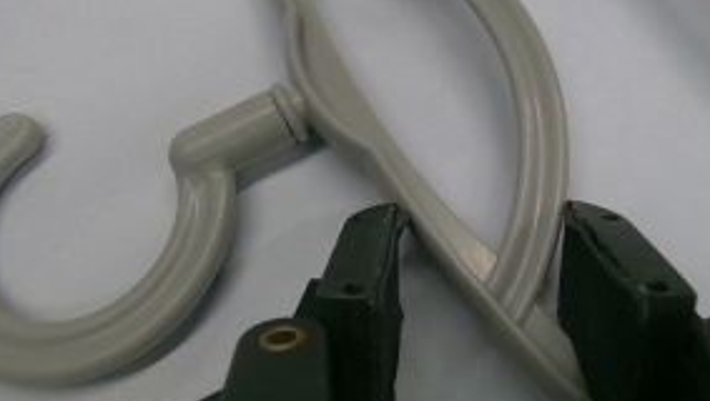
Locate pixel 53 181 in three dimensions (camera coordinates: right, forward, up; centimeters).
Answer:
(-6.4, 12.7, 0.4)

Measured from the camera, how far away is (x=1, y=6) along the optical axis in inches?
5.86

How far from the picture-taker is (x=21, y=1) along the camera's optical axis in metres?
0.149

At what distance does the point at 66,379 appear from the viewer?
10.1cm

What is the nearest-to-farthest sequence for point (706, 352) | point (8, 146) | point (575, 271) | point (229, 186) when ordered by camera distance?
point (706, 352)
point (575, 271)
point (229, 186)
point (8, 146)

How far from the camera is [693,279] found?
101 mm

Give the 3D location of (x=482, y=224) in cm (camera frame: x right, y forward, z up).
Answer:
(2.3, 9.6, -0.4)

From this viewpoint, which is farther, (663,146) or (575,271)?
(663,146)

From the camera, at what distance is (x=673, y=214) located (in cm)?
10.6

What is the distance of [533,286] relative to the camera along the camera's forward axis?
3.35 inches

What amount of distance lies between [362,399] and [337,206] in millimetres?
40

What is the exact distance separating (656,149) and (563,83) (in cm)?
2.5

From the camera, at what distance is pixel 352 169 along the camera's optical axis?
103mm

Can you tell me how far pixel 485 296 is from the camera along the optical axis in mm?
84

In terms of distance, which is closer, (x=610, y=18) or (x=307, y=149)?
(x=307, y=149)

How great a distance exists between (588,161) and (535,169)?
2.7cm

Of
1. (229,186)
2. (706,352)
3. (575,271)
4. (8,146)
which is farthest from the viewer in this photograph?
(8,146)

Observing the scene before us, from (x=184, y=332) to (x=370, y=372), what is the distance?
0.136 feet

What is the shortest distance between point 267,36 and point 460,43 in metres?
0.045

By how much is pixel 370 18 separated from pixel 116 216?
6.8 centimetres

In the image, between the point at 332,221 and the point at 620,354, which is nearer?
the point at 620,354

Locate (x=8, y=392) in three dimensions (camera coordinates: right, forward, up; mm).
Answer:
(-64, 109, -36)

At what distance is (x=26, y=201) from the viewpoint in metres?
0.126
